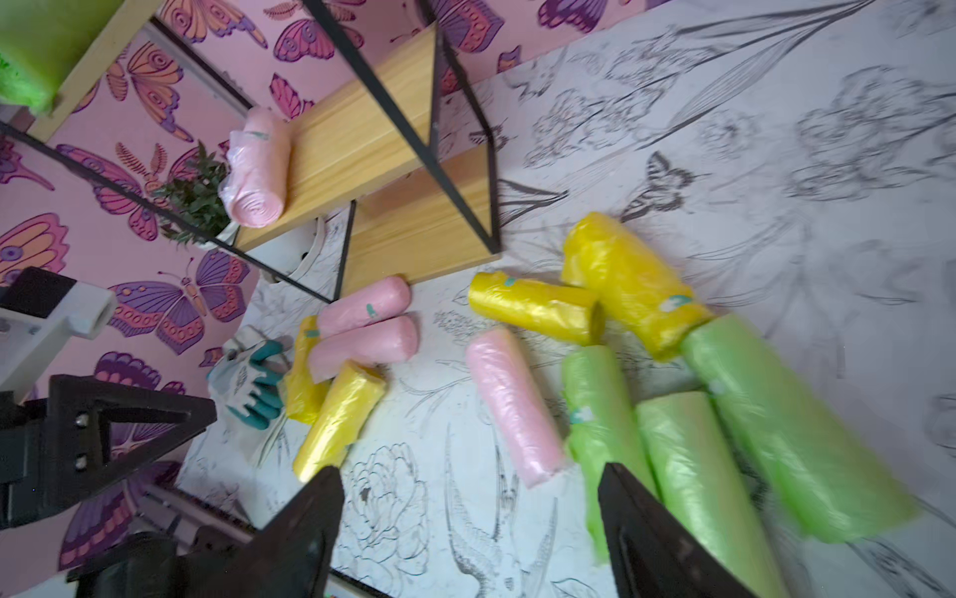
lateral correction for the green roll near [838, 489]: 21.3 centimeters to the right.
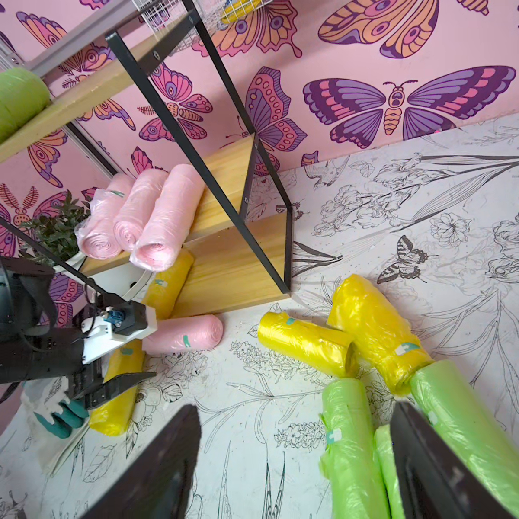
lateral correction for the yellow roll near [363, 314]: 8.1 centimeters to the right.
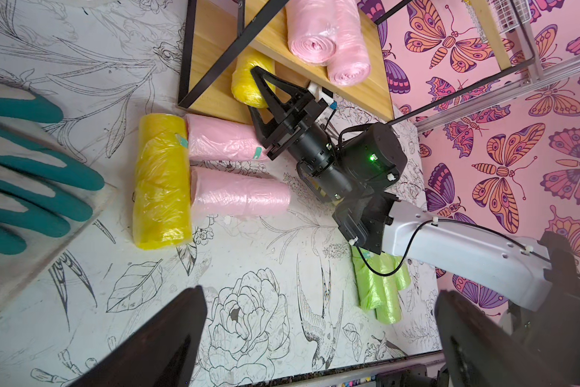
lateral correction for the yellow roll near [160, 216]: 16.6 centimeters to the left.
